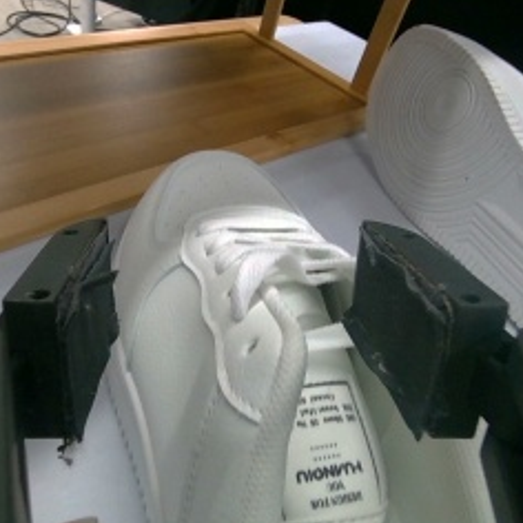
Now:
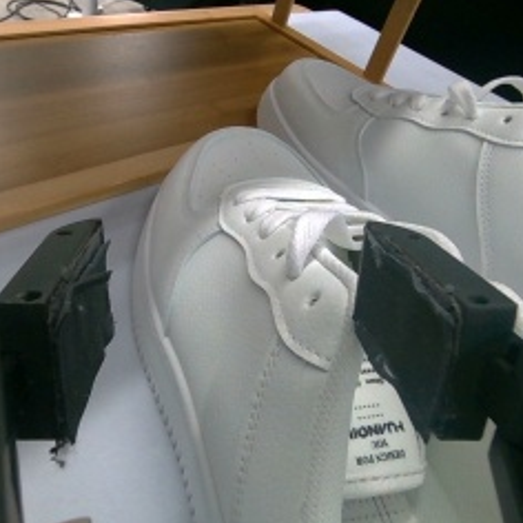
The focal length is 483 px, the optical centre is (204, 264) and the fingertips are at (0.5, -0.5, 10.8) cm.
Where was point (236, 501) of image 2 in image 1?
out of view
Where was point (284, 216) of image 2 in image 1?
[241, 250]
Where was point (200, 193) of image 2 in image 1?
[166, 222]
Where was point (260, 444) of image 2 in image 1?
[199, 495]
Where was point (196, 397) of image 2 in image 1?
[152, 436]
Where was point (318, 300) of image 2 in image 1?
[255, 347]
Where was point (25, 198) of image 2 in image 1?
[1, 225]
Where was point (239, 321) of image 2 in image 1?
[191, 361]
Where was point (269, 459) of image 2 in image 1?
[205, 512]
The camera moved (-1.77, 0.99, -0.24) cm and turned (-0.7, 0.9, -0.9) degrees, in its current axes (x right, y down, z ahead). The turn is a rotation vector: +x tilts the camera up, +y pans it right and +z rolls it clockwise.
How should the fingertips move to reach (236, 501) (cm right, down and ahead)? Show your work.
Match in image 1: out of view, so can't triangulate
Depth by eye ≈ 12.3 cm
Right of the camera = (x - centre x) * depth / focal length = (236 - 204) * 12.3 / 483 = 0.8 cm
Down from the camera = (y - centre y) * depth / focal length = (501 - 264) * 12.3 / 483 = 6.0 cm
From the fingertips = (right, down, depth) - fingertips = (0.8, 6.0, 12.3) - (0.5, -0.5, 10.8) = (0.3, 6.5, 1.5) cm
Between the fingers? no
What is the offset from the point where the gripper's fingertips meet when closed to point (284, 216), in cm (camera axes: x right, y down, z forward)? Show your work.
Match in image 1: (241, 250)
Lens distortion: small
With the camera's turn undone = (241, 250) rotated by (0.7, -0.9, 0.9) degrees = (234, 245)
Disparity in x = 234 - 284 = -50 px
Pixels from centre = 234 - 204 = 30 px
Depth = (focal length * move right - pixels from centre * move ahead) / disparity = (483 * (-1.77) - 30 * (-0.24)) / (-50) = (-854.91 - (-7.2)) / (-50) = -847.71 / (-50) = 17.0 cm
Right of the camera = (x - centre x) * depth / focal length = (284 - 204) * 17.0 / 483 = 2.8 cm
Down from the camera = (y - centre y) * depth / focal length = (216 - 264) * 17.0 / 483 = -1.7 cm
From the fingertips = (right, down, depth) - fingertips = (2.8, -1.7, 17.0) - (0.5, -0.5, 10.8) = (2.3, -1.2, 6.2) cm
Between the fingers? no
